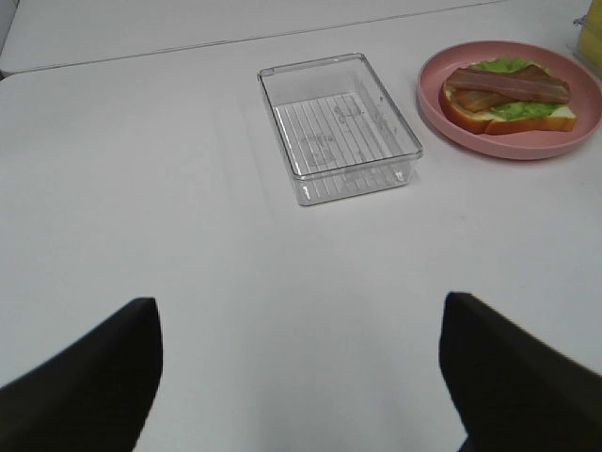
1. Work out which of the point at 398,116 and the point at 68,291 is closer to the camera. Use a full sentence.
Of the point at 398,116 and the point at 68,291, the camera is closer to the point at 68,291.
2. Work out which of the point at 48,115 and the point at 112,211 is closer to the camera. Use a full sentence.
Of the point at 48,115 and the point at 112,211, the camera is closer to the point at 112,211.
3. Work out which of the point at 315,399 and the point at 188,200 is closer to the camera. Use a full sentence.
Of the point at 315,399 and the point at 188,200, the camera is closer to the point at 315,399.
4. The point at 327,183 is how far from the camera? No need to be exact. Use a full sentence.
Looking through the camera, the point at 327,183 is about 18 inches away.
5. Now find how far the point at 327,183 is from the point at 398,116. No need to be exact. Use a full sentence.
distance from the point at 398,116 to the point at 327,183 is roughly 4 inches
